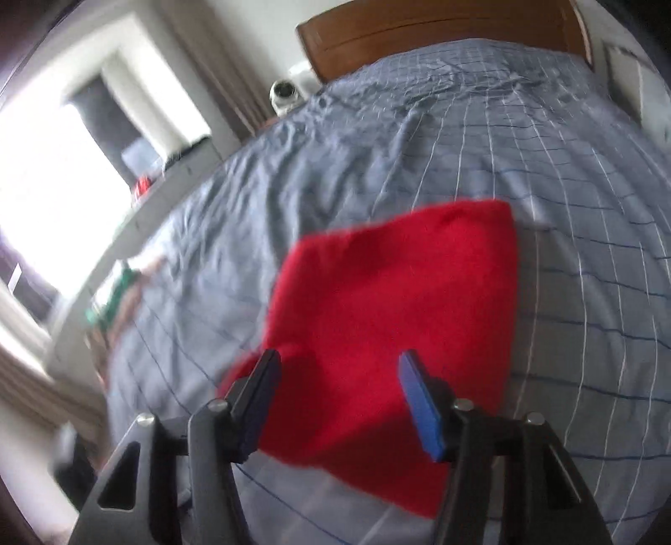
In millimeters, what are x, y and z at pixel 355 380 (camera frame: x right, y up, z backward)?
(13, -63, -167)

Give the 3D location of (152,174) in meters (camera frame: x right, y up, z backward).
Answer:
(-1.782, 1.100, -1.852)

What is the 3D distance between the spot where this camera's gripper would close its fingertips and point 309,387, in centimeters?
6.0

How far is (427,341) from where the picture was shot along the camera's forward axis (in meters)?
0.162

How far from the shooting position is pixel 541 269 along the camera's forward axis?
0.163 metres

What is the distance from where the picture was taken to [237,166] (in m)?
0.672

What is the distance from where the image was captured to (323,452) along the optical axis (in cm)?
14.1

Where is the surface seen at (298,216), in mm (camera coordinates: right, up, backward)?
(-51, 98, -342)

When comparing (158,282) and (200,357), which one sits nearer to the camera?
(200,357)

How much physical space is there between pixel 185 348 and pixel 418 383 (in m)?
0.295

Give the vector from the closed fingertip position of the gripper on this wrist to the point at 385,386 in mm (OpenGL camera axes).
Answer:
(30, -26, -26)

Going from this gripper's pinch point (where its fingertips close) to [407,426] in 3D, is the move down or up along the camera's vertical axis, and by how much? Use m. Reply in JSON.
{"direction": "down", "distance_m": 0.045}

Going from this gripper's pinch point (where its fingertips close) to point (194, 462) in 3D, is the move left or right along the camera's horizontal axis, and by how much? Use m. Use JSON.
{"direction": "left", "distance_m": 0.038}

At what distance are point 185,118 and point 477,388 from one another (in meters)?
2.638

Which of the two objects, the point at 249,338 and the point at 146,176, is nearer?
the point at 249,338

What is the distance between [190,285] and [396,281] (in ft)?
1.079

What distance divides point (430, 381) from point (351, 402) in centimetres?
8.4

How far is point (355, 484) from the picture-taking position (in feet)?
0.423

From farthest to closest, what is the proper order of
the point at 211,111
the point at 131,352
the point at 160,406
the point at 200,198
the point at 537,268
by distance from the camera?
the point at 211,111 > the point at 200,198 > the point at 131,352 > the point at 160,406 > the point at 537,268

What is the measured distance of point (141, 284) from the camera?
470mm

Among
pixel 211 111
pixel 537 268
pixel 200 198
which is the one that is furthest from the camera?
pixel 211 111

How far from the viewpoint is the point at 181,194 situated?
1.645 m

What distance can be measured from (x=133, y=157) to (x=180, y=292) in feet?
8.921

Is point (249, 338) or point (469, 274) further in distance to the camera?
point (249, 338)

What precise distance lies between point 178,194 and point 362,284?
2006mm

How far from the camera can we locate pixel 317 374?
0.591ft

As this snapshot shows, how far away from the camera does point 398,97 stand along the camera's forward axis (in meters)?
0.635
